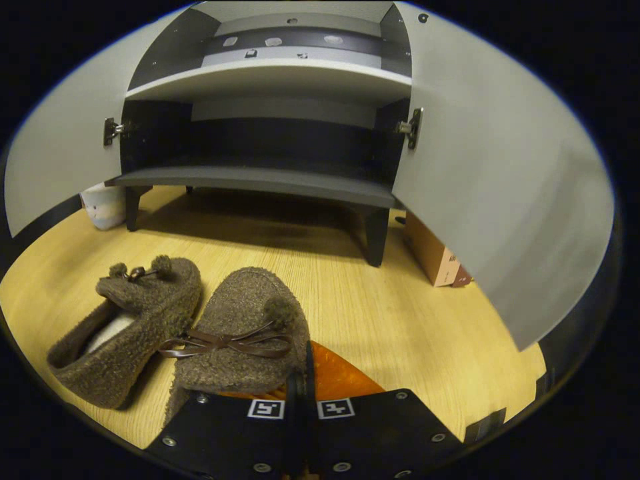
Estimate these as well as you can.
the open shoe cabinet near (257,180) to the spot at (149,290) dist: 21.7 cm.
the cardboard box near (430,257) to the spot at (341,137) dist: 39.6 cm.
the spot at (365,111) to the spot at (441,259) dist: 44.7 cm.
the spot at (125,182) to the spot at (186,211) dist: 18.3 cm.
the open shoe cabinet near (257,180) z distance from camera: 28.5 cm.
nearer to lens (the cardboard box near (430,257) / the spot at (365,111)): The cardboard box near (430,257).
